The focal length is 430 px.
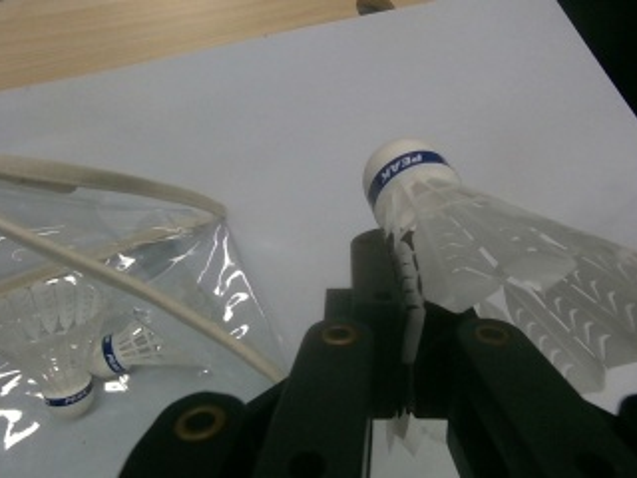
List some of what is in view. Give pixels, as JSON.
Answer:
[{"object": "shuttlecock", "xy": [484, 249]}]

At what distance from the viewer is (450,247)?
9.0cm

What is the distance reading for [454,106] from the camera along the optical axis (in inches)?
17.53

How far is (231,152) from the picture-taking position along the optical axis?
1.212ft

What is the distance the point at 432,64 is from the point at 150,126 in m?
0.291

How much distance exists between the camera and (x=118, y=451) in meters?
0.287

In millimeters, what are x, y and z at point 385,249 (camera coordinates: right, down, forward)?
(16, 3, 100)

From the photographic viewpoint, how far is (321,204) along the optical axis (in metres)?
0.375

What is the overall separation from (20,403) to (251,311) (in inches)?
6.04

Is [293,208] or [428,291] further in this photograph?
[293,208]

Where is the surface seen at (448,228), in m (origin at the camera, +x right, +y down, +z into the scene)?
(0.029, -0.002, 0.094)

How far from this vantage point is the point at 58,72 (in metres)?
0.370

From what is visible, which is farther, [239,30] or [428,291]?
[239,30]

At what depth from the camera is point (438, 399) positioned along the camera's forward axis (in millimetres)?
79

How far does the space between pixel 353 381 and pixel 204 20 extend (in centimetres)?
44.4

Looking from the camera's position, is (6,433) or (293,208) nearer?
(6,433)

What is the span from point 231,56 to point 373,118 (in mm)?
141

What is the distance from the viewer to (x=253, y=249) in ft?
1.148
